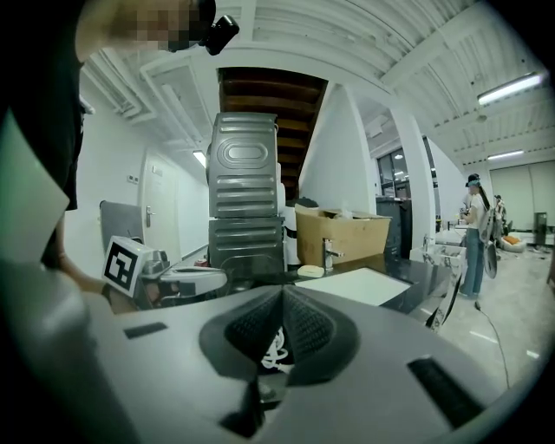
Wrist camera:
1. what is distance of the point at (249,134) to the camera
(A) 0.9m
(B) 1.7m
(A)
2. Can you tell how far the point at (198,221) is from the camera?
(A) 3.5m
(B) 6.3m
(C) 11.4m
(A)
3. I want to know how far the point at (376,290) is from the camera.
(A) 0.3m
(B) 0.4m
(B)
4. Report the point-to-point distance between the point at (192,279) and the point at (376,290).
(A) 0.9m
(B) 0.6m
(B)
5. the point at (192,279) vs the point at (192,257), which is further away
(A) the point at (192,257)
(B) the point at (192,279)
(A)
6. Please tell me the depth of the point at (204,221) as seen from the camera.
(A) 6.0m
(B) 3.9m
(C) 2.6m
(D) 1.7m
(B)
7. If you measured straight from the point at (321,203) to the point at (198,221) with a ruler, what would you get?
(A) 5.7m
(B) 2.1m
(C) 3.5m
(C)
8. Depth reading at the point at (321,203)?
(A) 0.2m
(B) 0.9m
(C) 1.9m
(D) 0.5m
(C)
